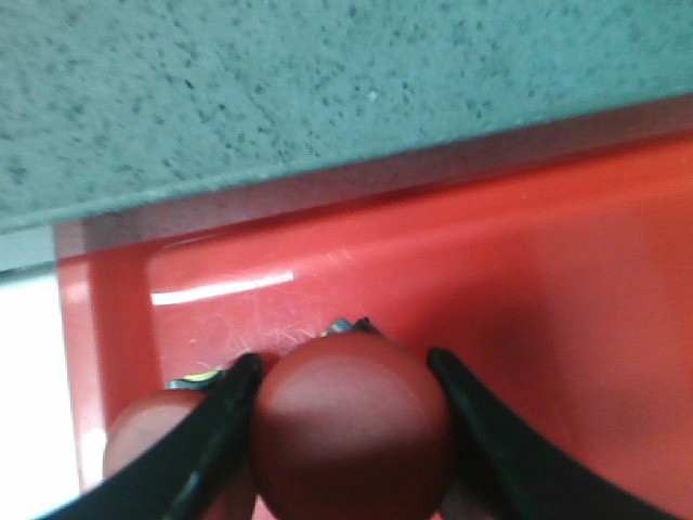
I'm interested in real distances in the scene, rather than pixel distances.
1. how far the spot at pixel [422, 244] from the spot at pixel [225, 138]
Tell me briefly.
Approximately 11.2 cm.
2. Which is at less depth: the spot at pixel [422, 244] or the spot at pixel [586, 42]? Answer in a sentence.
The spot at pixel [586, 42] is nearer.
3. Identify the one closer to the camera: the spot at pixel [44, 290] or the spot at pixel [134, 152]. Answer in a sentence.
The closer one is the spot at pixel [134, 152].
